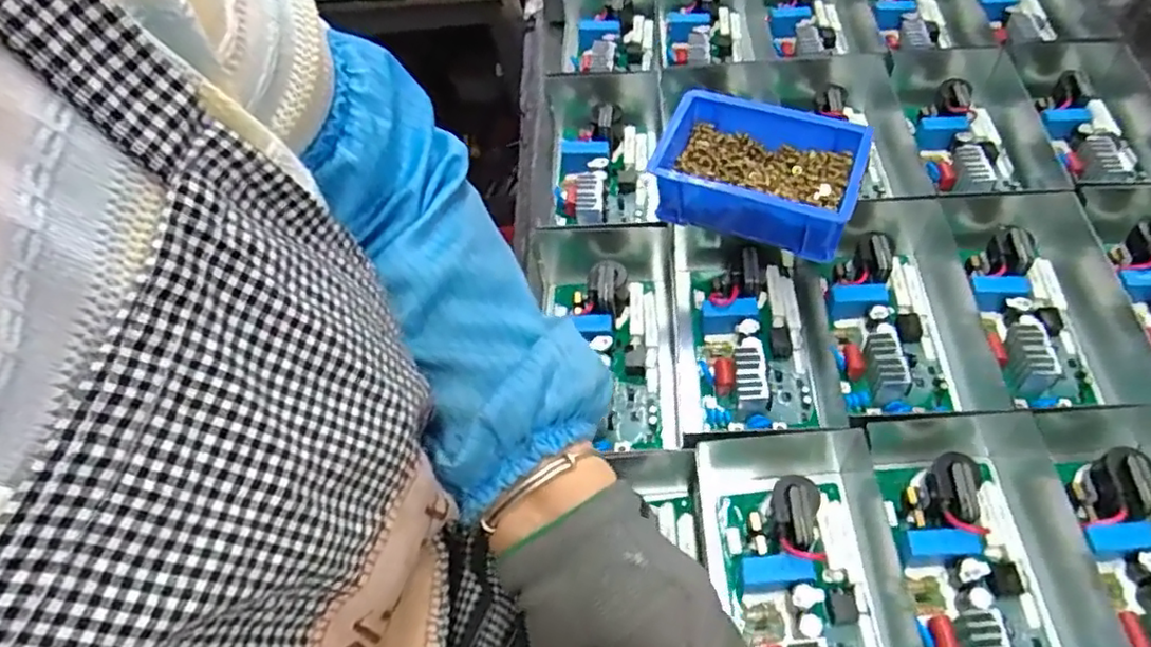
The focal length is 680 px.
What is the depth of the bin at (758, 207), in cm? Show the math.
Edge pixels: (656, 146), (858, 199)
Physical size: about 15.8 cm
Size in the image = sqrt((858 - 656)^2 + (199 - 146)^2) = 209 px
Distance from the camera = focal length * physical size / size in the image = 680 * 15.8 / 209 = 51.4 cm
